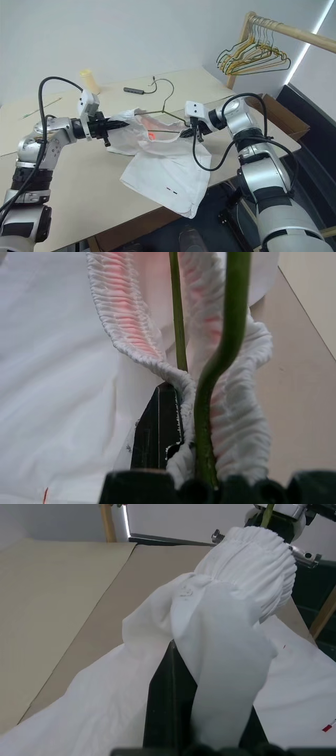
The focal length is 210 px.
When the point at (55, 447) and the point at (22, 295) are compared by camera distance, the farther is the point at (22, 295).
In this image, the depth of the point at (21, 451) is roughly 6.5 inches.
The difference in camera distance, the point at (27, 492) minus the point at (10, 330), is -1.6 inches.
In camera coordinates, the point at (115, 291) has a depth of 4.4 inches.
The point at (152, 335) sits 4.4 inches from the camera.
